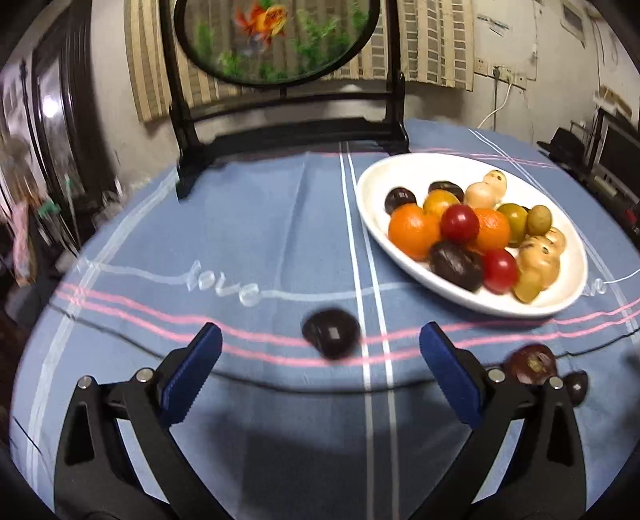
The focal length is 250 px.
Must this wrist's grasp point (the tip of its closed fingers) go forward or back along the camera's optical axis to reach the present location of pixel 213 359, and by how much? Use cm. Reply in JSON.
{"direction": "back", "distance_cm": 3.1}

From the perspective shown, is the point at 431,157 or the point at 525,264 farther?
the point at 431,157

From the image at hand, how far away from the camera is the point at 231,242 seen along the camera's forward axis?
22.5 centimetres

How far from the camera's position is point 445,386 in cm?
7.9

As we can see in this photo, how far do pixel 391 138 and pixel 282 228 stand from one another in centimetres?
24.4

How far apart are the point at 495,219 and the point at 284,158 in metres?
0.316

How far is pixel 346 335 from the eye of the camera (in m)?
0.134

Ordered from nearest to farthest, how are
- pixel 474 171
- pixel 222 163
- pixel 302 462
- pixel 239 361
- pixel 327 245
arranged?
pixel 302 462 < pixel 239 361 < pixel 327 245 < pixel 474 171 < pixel 222 163

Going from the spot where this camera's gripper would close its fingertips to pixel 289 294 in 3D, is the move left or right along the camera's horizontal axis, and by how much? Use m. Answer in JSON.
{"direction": "left", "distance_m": 0.022}

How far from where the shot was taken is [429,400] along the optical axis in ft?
0.368

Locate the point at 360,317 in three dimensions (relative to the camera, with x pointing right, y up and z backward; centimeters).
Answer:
(2.7, -4.3, -15.9)

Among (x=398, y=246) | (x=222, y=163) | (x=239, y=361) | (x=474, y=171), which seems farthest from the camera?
(x=222, y=163)

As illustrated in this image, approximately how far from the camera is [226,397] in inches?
4.72

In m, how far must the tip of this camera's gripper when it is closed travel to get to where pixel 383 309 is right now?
0.053

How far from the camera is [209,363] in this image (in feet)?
0.312

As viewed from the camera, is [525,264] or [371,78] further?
[371,78]

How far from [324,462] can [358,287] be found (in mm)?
121

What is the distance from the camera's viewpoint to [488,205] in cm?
21.6

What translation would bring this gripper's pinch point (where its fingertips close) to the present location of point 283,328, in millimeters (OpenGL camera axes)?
(-24, -15, -26)

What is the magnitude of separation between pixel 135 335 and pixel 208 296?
0.239ft

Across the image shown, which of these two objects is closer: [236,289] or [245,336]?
[245,336]

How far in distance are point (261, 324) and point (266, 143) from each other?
29.9cm

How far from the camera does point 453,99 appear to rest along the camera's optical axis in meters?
0.784

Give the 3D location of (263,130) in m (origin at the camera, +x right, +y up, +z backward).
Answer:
(-0.088, 0.192, -0.344)

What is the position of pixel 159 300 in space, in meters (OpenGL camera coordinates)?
(-0.135, -0.039, -0.173)

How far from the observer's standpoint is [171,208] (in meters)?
0.290

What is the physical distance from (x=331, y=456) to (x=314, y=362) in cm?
5.9
